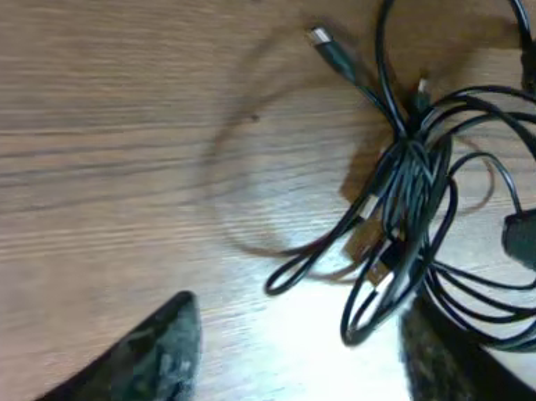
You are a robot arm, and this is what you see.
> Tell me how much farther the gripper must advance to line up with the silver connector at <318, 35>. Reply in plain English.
Along the gripper's pointing direction, the silver connector at <318, 35> lies ahead of the fingertips by 12.9 cm.
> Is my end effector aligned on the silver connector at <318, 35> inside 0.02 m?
No.
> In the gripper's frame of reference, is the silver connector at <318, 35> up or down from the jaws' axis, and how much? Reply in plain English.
For the arm to point straight at the silver connector at <318, 35>, its up/down shift in the end effector's frame is 3.4 cm up.
